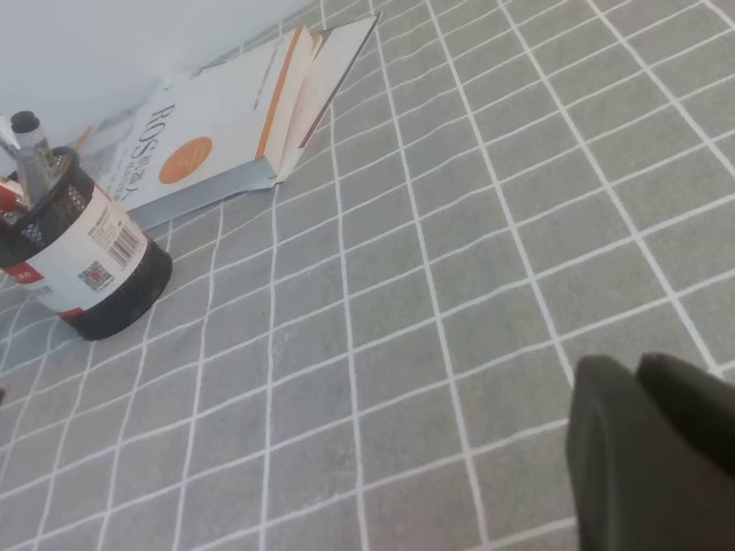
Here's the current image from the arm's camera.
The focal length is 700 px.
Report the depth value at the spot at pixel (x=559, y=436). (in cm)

27.9 cm.

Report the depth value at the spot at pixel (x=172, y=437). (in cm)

38.7 cm.

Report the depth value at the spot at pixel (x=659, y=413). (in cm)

9.7 cm.

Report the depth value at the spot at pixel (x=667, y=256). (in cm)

31.2 cm.

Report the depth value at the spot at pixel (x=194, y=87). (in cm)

68.2 cm.

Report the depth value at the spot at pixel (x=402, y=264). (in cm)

39.5 cm.

